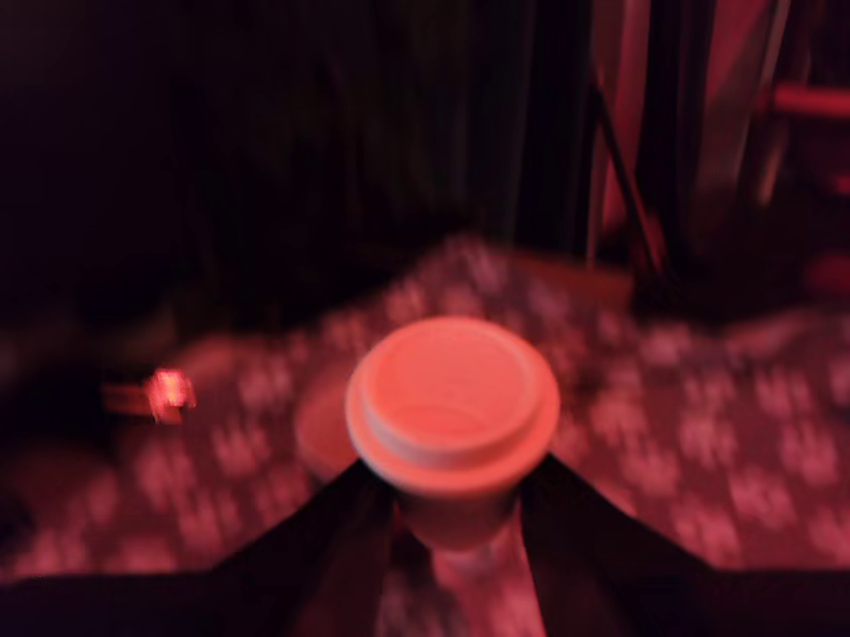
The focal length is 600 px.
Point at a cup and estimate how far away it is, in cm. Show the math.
Position in the image: (453, 404)
Edge pixels: (381, 476), (546, 364)
Size in pixels = √((546 - 381)² + (476 - 364)²) = 199 px
Real size ≈ 3.5 cm
Depth = focal length · real size / size in pixels = 600 · 3.5 / 199 = 10.6 cm
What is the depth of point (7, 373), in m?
0.45
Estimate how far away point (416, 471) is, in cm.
9.4
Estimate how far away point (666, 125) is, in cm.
153.4
